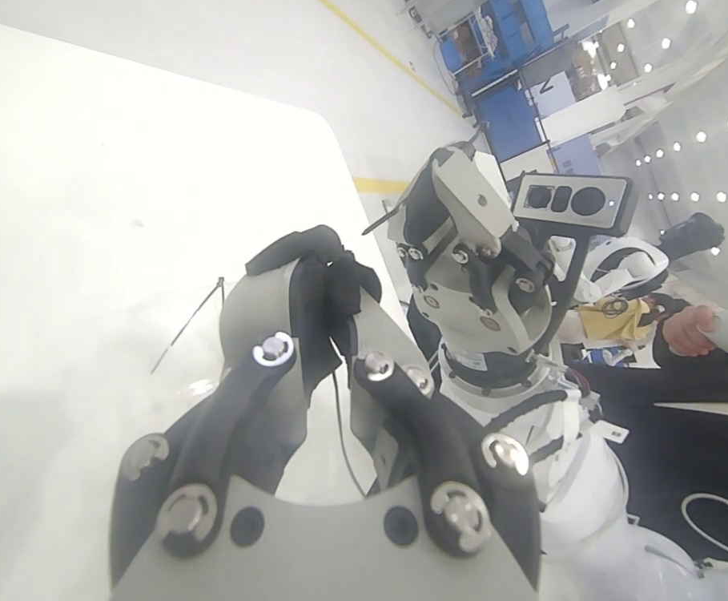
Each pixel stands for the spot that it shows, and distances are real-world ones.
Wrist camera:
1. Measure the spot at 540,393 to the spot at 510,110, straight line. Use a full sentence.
A string stretched from the spot at 540,393 to the spot at 510,110 would measure 6.75 metres.
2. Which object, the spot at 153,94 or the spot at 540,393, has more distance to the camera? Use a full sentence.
Between the spot at 153,94 and the spot at 540,393, the more distant from the lens is the spot at 153,94.
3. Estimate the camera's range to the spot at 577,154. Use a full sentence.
Measured from the camera, the spot at 577,154 is 6.65 metres away.
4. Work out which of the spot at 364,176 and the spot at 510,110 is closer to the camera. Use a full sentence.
Comparing how far the spot at 364,176 and the spot at 510,110 are from the camera, the nearer is the spot at 364,176.
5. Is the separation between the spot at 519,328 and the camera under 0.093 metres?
no
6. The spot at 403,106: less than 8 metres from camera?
yes
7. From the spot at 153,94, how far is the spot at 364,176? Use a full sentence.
A straight line from the spot at 153,94 to the spot at 364,176 would be 2.12 metres long.
